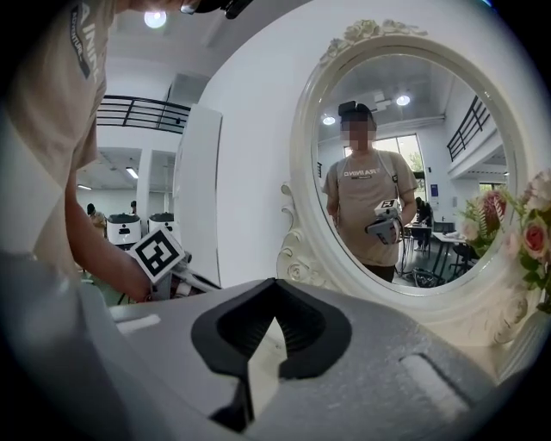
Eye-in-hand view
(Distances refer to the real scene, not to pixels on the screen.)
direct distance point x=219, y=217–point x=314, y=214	743 mm.
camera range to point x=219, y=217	850 mm.
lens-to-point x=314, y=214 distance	277 mm.
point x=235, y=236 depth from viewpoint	677 mm.
